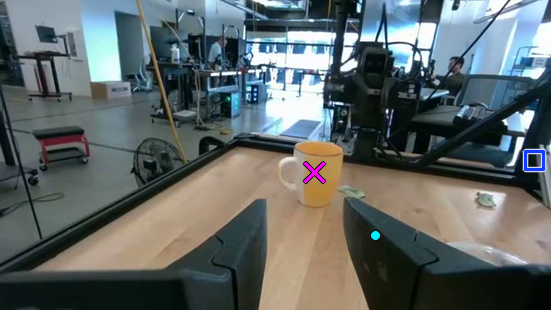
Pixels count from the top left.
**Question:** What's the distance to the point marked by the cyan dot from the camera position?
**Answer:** The point marked by the cyan dot sits about 7.7 centimetres away.

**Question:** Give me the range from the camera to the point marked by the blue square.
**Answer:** Its depth is about 61.7 centimetres.

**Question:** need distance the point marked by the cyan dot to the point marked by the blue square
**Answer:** I get 76.7 centimetres.

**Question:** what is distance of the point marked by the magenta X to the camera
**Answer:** It's roughly 47.0 centimetres from the lens.

